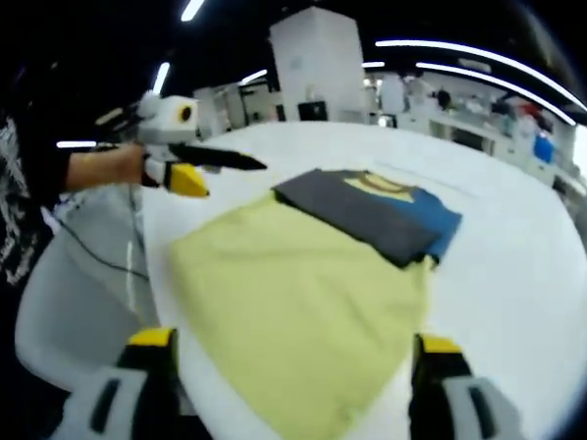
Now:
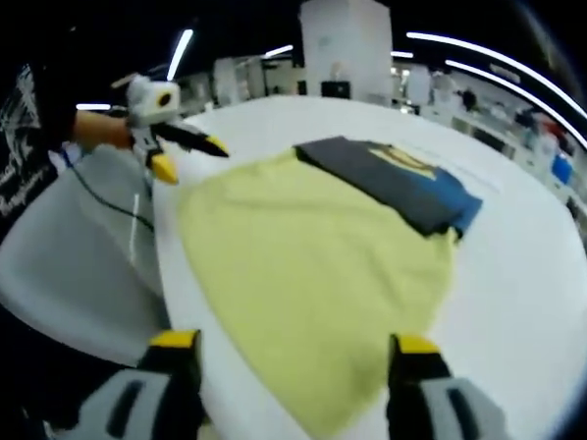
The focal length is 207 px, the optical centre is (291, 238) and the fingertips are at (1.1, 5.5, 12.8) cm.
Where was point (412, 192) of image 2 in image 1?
[389, 223]
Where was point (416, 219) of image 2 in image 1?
[392, 252]
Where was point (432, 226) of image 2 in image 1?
[408, 256]
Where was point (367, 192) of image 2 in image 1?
[344, 231]
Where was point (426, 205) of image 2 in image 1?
[402, 235]
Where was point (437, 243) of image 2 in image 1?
[413, 272]
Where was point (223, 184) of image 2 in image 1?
[207, 235]
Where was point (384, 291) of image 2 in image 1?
[362, 331]
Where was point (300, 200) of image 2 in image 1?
[280, 248]
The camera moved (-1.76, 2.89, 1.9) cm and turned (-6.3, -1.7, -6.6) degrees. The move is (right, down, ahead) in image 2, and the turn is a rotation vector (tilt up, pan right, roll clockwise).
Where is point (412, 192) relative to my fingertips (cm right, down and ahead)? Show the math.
Match in image 1: (389, 223)
Lens distortion: too large to triangulate
Depth by eye ≈ 25.1 cm
Right of the camera ≈ 17.1 cm
Down from the camera ≈ -6.5 cm
Offset = (right, down, depth) − fingertips = (17.1, -6.5, 25.1) − (1.1, 5.5, 12.8) = (16.0, -12.0, 12.3) cm
Is that point where the fingertips would close? no
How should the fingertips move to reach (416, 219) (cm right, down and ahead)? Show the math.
Match in image 1: (392, 252)
Lens distortion: too large to triangulate
Depth by eye ≈ 21.0 cm
Right of the camera ≈ 14.7 cm
Down from the camera ≈ -2.3 cm
Offset = (right, down, depth) − fingertips = (14.7, -2.3, 21.0) − (1.1, 5.5, 12.8) = (13.6, -7.8, 8.2) cm
Is that point where the fingertips would close? no
